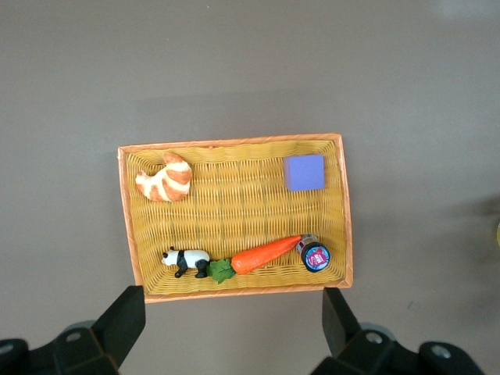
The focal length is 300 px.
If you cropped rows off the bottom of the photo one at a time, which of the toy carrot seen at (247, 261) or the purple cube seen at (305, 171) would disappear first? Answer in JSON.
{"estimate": "the toy carrot"}
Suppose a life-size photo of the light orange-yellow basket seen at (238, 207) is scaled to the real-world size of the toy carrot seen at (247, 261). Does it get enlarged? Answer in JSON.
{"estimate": "no"}
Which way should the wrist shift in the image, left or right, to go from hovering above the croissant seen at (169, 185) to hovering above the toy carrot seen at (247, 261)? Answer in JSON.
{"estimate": "right"}
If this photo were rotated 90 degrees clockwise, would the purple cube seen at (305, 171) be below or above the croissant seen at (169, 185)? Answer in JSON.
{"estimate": "below"}
